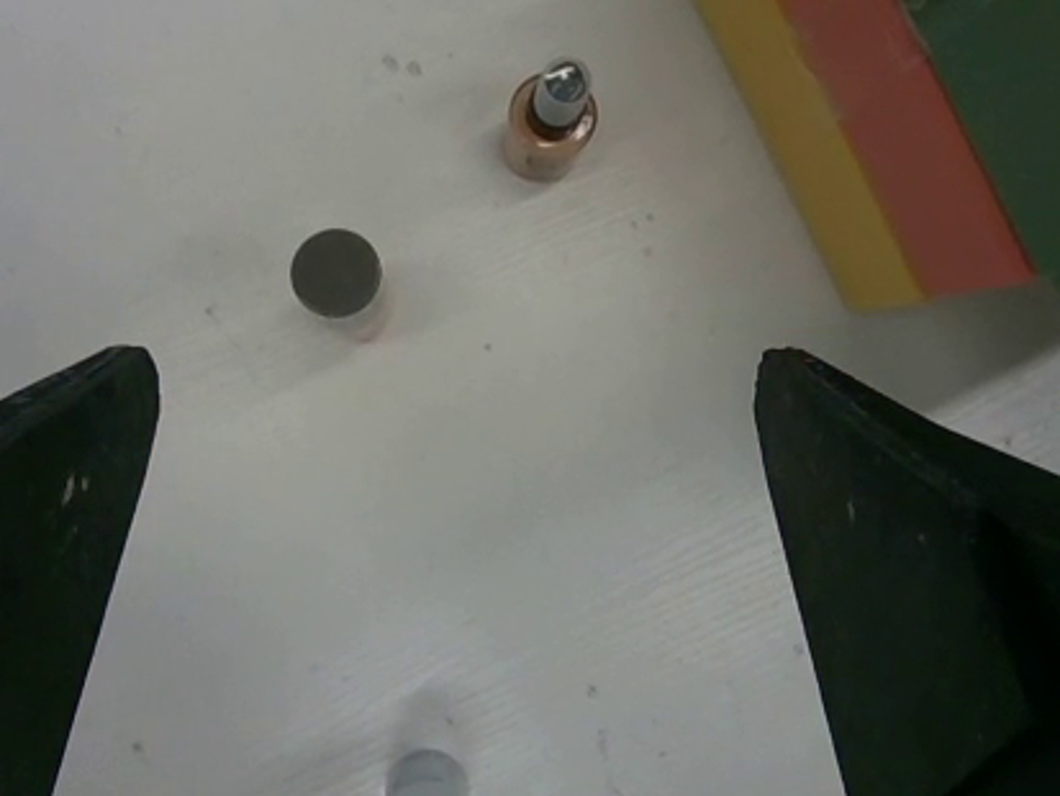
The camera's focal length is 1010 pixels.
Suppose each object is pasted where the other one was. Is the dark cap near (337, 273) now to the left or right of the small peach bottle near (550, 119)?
Right.
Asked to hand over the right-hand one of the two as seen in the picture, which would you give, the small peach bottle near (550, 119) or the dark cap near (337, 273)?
The small peach bottle.
